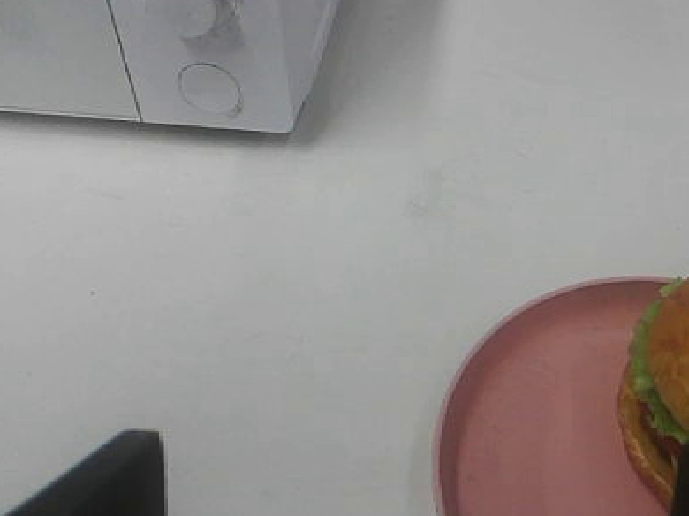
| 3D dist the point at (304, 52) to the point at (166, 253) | 0.150 metres |
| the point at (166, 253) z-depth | 0.495 metres |
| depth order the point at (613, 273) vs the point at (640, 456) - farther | The point at (613, 273) |
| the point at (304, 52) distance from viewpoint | 0.542 metres |
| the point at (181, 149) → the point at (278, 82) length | 0.084 metres |
